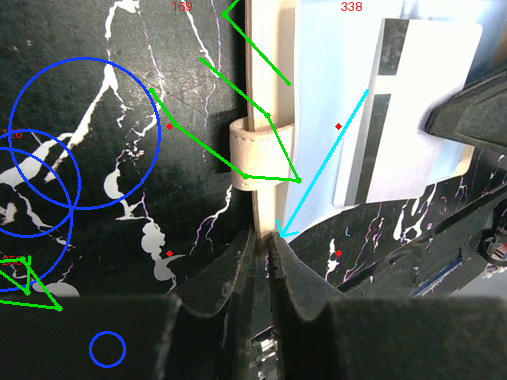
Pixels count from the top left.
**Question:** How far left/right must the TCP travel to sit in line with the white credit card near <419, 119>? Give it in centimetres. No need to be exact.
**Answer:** right: 8

